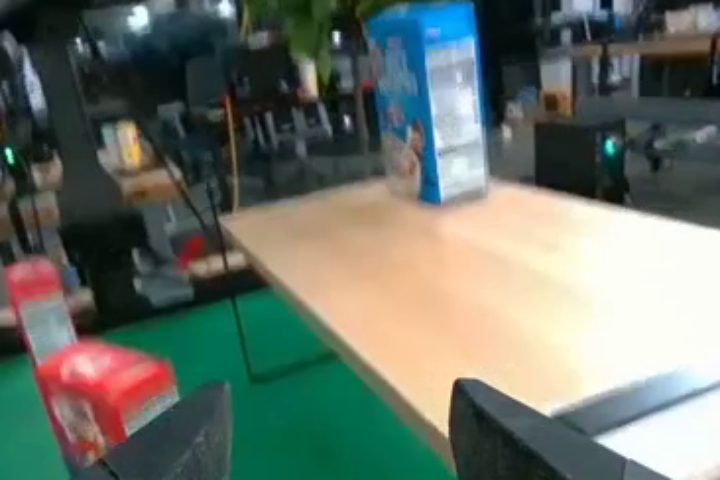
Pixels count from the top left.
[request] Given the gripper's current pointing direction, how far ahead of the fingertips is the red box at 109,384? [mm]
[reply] approx. 184 mm
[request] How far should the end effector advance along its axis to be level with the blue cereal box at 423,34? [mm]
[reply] approx. 320 mm
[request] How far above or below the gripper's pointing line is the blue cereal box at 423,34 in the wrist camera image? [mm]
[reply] up: 73 mm
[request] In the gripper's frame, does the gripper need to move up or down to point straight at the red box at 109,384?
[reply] down
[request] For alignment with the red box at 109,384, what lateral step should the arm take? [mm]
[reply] left: 104 mm
